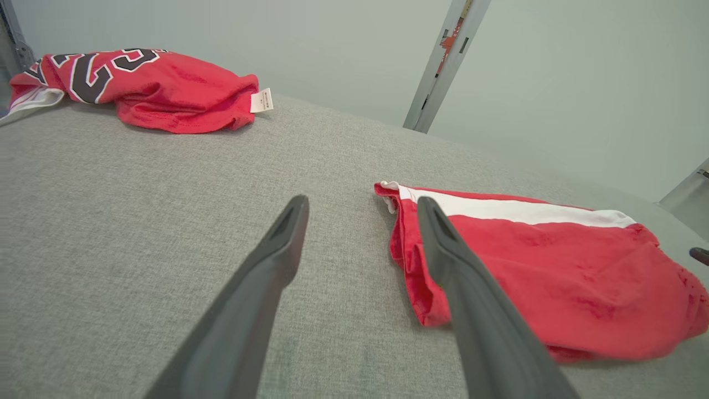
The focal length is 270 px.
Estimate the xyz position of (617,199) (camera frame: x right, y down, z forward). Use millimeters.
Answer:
(460, 17, 458)

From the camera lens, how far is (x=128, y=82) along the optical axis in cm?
25.1

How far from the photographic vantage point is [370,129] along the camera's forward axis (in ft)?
1.30

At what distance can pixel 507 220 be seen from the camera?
9.95 inches

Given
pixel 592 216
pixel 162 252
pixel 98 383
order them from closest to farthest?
pixel 98 383, pixel 162 252, pixel 592 216

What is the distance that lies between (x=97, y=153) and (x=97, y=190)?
51 millimetres

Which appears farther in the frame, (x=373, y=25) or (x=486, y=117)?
(x=486, y=117)

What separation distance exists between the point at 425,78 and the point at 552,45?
0.30 metres

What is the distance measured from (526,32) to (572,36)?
11.6cm

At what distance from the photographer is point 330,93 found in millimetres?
695

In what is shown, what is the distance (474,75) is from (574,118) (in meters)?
0.33

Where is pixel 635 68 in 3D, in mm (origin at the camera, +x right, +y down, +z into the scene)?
(721, -314, 659)

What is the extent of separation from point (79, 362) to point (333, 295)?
0.14 meters

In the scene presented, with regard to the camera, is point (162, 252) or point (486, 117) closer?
point (162, 252)

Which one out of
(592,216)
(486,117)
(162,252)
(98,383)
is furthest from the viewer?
(486,117)

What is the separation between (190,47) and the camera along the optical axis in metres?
0.62

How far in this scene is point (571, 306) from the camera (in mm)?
193

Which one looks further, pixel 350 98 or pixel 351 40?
pixel 350 98

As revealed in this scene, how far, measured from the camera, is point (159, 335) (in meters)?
0.14

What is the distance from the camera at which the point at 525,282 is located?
0.19m

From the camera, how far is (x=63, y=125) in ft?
0.80

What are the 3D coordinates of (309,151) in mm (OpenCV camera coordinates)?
(-51, -44, 300)

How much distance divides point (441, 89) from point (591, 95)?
410 millimetres
